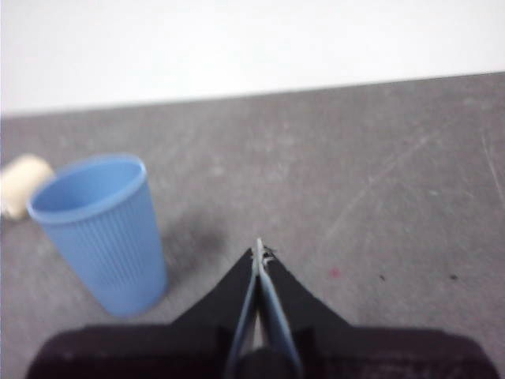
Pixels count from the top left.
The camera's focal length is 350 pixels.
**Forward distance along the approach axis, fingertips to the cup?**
9.4cm

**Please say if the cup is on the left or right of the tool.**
left

